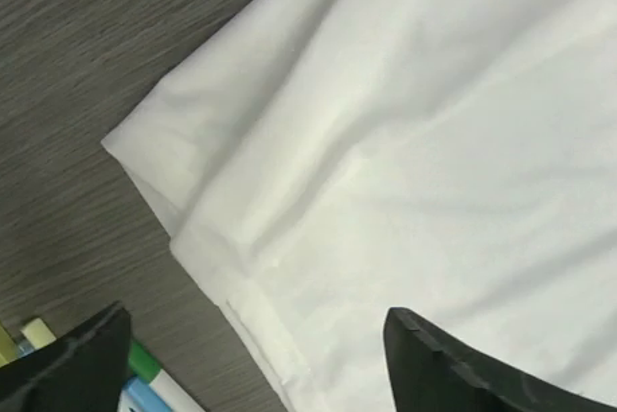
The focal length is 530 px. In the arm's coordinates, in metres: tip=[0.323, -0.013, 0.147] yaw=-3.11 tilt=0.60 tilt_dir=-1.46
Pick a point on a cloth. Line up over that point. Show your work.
Cloth: pixel (441, 124)
Where the gripper would land: (277, 213)
Error right in the picture ≈ 0.082 m
Error up in the picture ≈ 0.046 m
Picture right, in the arm's axes = (cos(yaw), sin(yaw)) = (cos(-3.11), sin(-3.11)) = (-1.000, -0.032)
Picture up, in the arm's axes = (-sin(yaw), cos(yaw)) = (0.032, -1.000)
Move = error right × picture right + error up × picture up = 0.082 × (-1.000, -0.032) + 0.046 × (0.032, -1.000) = (-0.081, -0.049) m
New position = tip + move = (0.323, -0.013) + (-0.081, -0.049) = (0.242, -0.062) m
Distance to move = √((-0.081)² + (-0.049)²) = 0.095 m
Lined up before the move (within 0.02 m)? 0.095 ≥ 0.02, so no
